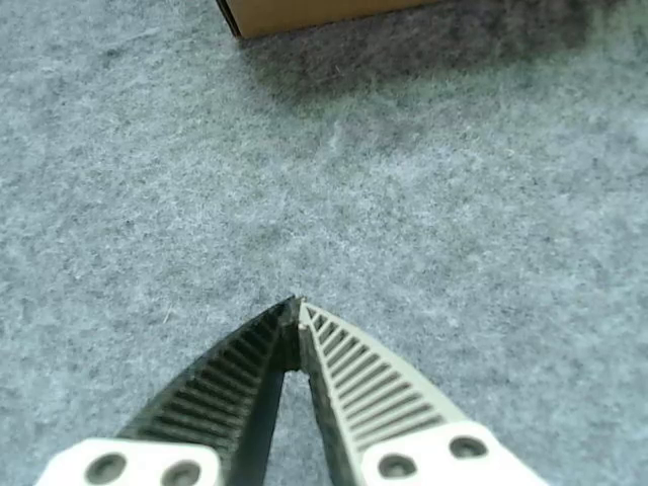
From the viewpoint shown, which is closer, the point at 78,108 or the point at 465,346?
the point at 465,346

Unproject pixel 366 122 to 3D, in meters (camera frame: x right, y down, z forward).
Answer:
(0.014, -0.041, 0.154)

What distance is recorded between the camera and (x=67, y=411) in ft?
0.487

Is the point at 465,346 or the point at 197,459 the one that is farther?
the point at 465,346

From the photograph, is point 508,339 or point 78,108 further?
point 78,108

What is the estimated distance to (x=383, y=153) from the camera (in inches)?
5.97

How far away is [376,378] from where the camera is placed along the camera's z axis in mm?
94

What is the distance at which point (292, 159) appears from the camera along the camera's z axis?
15.5 centimetres

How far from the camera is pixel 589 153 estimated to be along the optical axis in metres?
0.144

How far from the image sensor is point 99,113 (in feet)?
0.545

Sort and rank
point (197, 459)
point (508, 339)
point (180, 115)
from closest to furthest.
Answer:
1. point (197, 459)
2. point (508, 339)
3. point (180, 115)

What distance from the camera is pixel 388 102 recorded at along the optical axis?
15.5 cm

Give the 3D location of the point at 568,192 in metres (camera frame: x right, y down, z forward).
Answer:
(0.076, -0.016, 0.143)

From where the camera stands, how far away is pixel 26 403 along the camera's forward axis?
0.494ft

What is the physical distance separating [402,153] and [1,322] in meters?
0.148

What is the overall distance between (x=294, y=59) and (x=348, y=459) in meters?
0.133

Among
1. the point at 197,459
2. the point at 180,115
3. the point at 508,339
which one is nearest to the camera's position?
the point at 197,459

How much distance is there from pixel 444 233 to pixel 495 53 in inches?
2.51

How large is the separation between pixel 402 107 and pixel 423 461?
0.379 feet

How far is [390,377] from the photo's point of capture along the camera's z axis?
94 mm

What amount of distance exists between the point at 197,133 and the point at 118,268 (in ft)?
0.176

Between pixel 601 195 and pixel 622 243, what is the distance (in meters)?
0.016

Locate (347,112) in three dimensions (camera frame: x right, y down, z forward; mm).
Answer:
(8, -44, 156)
